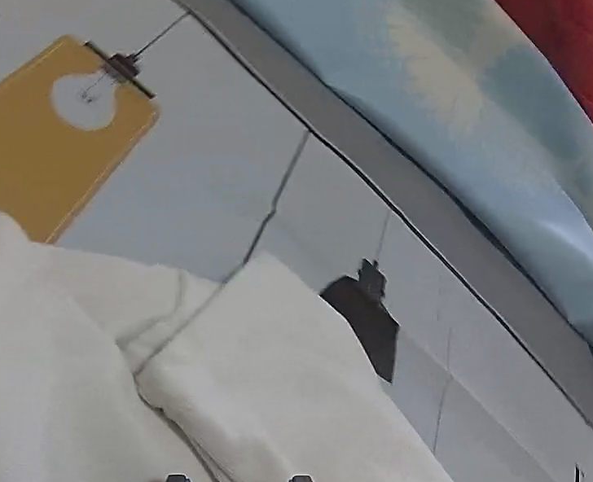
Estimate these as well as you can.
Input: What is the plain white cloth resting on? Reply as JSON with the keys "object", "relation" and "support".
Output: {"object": "white cloth", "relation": "on", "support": "grey fabric printed with hanging lamps"}
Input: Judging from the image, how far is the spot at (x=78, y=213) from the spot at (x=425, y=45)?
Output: 33.3 cm
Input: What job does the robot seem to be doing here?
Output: Handling or folding a cloth
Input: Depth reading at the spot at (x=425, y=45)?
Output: 45.0 cm
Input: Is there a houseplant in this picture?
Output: No, there is no houseplant in view.
